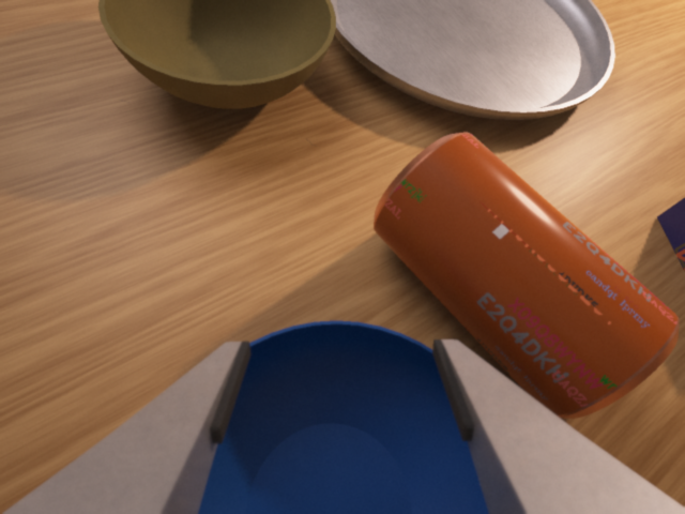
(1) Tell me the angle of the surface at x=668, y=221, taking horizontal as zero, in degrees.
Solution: 90
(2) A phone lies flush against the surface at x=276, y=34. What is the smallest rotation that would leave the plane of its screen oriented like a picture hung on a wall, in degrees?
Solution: 52
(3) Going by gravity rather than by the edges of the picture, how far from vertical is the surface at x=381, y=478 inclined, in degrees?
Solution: 90
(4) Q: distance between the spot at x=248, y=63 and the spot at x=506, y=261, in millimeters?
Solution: 212
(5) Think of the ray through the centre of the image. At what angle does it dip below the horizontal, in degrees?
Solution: 60
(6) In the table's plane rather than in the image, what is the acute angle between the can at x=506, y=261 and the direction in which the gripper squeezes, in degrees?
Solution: 50
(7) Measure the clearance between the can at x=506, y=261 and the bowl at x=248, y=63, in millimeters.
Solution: 85
